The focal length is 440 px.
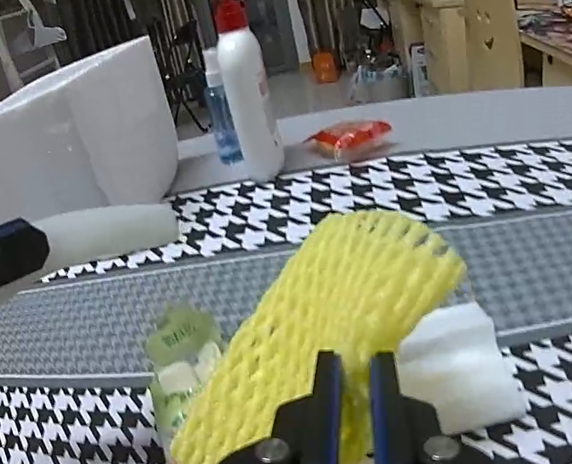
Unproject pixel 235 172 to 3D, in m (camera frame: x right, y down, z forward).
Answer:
(-0.054, -0.062, 0.460)

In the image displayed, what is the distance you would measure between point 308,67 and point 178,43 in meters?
1.438

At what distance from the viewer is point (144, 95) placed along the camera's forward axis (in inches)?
16.30

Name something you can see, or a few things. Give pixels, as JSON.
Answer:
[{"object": "yellow foam net", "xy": [332, 329]}]

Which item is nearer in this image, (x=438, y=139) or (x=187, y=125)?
(x=438, y=139)

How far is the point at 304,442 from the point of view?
0.264ft

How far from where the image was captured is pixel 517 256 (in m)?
0.258

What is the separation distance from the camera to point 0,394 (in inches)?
10.38

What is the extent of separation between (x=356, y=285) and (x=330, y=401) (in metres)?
0.047

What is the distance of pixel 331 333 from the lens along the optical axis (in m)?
0.129

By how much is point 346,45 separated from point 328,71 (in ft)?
0.903

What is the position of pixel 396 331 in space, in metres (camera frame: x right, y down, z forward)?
(0.031, 0.028, 0.120)

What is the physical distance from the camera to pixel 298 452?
7.7 centimetres

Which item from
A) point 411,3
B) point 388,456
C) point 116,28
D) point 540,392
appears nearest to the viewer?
point 388,456

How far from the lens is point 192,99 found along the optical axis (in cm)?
341.3

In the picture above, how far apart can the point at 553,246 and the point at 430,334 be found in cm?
12.1

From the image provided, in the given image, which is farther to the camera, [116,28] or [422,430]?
[116,28]

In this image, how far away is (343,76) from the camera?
3.358 meters
